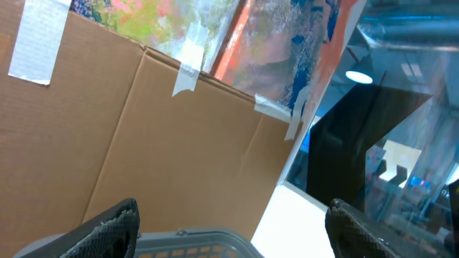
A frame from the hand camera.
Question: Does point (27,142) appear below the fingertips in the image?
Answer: no

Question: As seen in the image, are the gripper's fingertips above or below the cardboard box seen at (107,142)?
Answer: below

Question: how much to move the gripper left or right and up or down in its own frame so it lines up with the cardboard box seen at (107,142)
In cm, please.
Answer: left 23.7 and down 14.6

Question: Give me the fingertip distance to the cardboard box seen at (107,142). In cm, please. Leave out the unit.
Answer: 42.2

